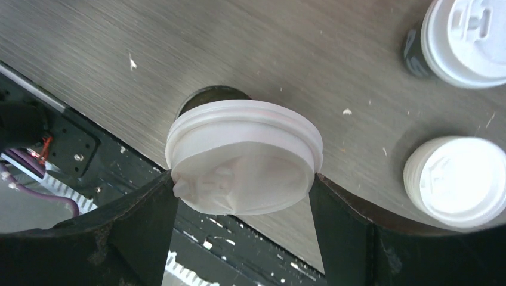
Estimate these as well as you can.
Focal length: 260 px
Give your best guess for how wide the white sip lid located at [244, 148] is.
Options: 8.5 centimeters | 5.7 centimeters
8.5 centimeters
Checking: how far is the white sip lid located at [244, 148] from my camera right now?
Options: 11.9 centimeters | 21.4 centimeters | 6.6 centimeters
11.9 centimeters
